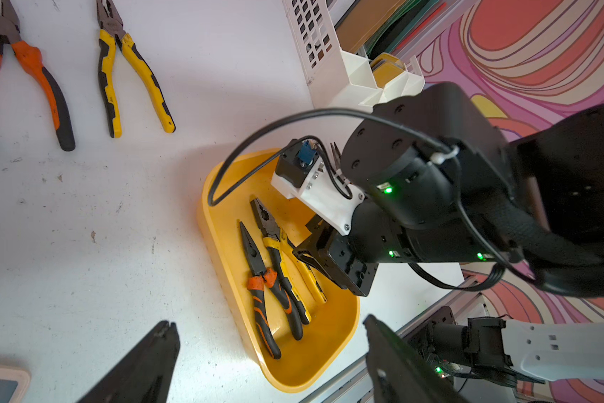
In the tool frame, the up-or-down offset from the tool line to the yellow-and-black-handled steel combination pliers near (112, 33) is 12.6 cm up.
The remaining forward travel before the fingers are even with the yellow-and-black-handled steel combination pliers near (112, 33) is 27.8 cm.
The Euclidean distance from the gripper fingertips to the shallow yellow plastic storage box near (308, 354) is 23.4 cm.
